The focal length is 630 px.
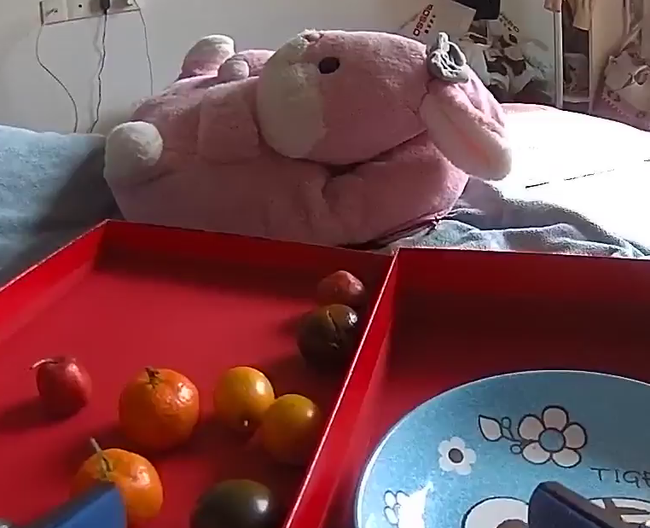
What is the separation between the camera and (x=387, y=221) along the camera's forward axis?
0.60m

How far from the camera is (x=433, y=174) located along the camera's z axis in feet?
1.98

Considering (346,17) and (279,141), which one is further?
(346,17)

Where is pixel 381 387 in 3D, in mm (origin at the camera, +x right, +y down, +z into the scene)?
(32, 70, 354)

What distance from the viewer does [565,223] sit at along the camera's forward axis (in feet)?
1.81

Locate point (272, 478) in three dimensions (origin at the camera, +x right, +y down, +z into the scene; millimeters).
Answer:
(-24, 98, 279)

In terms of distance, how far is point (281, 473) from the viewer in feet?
0.92

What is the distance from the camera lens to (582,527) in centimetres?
9.5

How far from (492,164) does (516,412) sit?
0.31 meters

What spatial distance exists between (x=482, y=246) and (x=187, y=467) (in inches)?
13.75

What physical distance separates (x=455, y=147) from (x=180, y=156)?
0.840 ft

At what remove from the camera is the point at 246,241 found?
0.48m

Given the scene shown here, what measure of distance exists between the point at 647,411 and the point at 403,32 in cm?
235.4

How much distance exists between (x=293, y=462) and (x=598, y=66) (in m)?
2.28

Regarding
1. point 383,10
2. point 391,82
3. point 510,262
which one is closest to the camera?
point 510,262

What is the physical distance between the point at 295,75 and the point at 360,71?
0.193 feet

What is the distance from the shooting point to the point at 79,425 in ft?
1.01

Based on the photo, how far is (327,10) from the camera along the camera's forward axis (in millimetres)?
2273

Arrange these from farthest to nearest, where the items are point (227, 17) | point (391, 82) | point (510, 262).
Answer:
point (227, 17) > point (391, 82) > point (510, 262)

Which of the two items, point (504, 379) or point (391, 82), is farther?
point (391, 82)

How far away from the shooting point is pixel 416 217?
60.7cm

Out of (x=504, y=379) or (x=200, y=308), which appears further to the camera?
(x=200, y=308)

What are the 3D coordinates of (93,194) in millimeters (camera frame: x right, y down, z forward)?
(-259, -82, 679)
